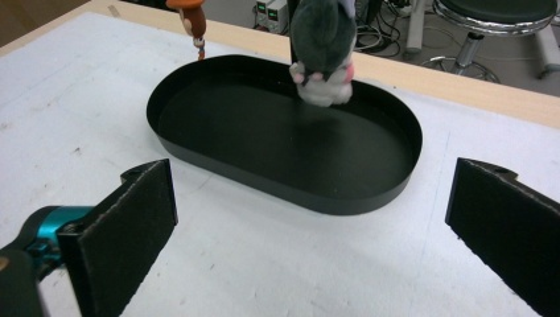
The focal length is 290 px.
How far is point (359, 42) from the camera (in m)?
1.527
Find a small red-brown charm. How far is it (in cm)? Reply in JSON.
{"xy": [188, 17], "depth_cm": 27.9}
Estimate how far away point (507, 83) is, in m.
1.257
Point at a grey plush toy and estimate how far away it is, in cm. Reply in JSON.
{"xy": [324, 49], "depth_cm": 23.7}
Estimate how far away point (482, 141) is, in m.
0.291
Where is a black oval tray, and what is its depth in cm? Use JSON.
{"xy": [200, 159], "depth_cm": 28.2}
